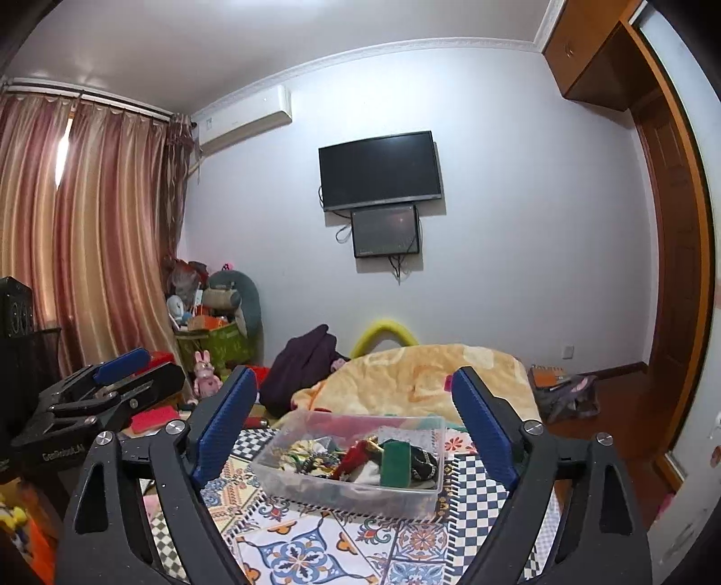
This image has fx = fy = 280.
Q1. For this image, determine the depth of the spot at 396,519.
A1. 28.0 centimetres

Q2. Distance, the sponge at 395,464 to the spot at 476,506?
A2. 14.4 centimetres

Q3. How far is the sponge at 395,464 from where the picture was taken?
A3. 29.1 centimetres

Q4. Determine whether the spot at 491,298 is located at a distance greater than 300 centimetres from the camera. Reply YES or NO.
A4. NO

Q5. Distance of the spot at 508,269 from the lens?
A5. 149.8 centimetres

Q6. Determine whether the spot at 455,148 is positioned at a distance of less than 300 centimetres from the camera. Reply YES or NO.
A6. YES

